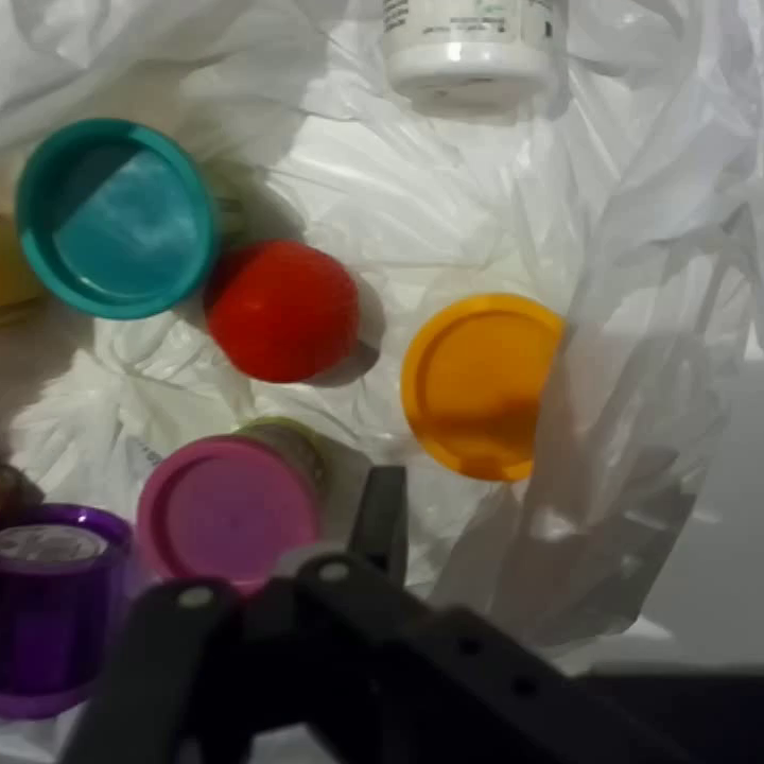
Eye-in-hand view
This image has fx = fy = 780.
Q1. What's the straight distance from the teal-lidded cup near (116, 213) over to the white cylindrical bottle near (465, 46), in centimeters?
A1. Around 10.2 centimeters.

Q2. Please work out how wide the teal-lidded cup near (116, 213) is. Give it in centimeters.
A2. Around 5.1 centimeters.

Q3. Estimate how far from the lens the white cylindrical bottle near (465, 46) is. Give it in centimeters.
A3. Around 20.6 centimeters.

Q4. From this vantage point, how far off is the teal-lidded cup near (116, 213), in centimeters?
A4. Around 20.3 centimeters.

